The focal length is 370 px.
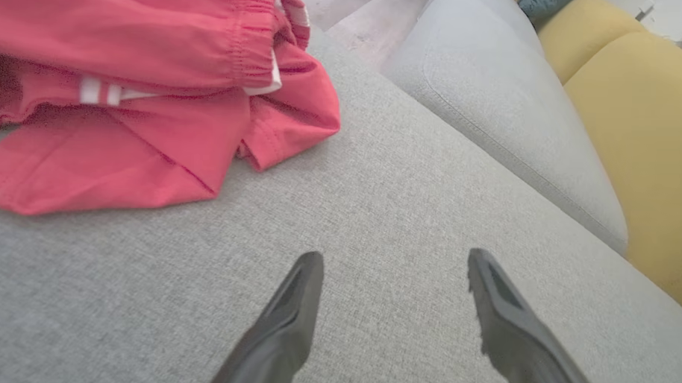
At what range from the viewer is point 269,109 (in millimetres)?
234

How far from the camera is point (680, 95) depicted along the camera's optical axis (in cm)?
82.0

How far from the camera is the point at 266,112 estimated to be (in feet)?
0.748

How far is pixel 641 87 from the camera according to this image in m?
0.975

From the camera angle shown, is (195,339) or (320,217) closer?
(195,339)

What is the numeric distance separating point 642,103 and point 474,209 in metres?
1.003

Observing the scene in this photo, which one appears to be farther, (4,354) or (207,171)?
(207,171)

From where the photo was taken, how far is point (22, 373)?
0.399ft

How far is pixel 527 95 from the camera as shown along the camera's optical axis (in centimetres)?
72.8

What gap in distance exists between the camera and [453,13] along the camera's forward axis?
1008 millimetres

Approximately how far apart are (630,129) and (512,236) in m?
0.908

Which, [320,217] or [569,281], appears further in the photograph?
[569,281]

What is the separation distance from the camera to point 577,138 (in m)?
0.773

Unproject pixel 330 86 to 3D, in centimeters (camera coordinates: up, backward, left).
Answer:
(6.6, -24.2, 0.6)

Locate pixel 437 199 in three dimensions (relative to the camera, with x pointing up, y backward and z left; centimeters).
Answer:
(-0.6, -27.9, -7.5)

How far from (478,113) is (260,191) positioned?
0.488 m

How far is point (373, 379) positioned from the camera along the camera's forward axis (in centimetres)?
16.3

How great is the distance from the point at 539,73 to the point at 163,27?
1.090 m

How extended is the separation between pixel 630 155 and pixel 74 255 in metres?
1.090

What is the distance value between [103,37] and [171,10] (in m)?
0.031

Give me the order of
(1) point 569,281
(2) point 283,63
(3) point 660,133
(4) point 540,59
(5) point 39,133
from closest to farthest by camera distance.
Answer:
(5) point 39,133 < (2) point 283,63 < (1) point 569,281 < (3) point 660,133 < (4) point 540,59

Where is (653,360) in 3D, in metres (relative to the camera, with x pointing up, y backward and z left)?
(-0.152, -0.276, -0.282)

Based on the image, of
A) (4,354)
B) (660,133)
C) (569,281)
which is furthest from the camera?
(660,133)
